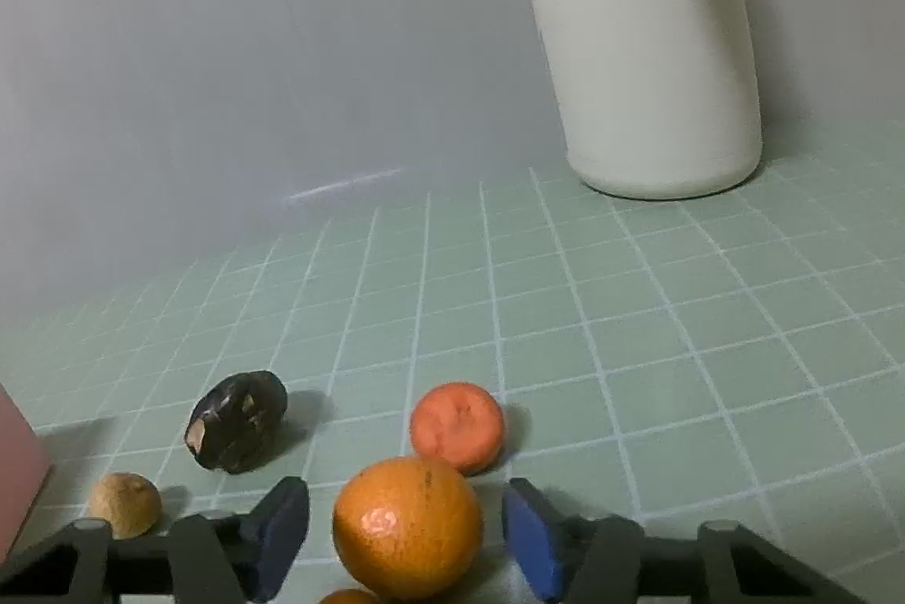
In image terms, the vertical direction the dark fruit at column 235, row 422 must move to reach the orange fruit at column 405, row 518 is down.
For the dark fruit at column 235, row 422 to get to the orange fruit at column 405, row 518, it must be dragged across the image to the right.
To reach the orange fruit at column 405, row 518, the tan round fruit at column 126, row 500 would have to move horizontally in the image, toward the right.
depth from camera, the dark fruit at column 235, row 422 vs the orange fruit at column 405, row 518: farther
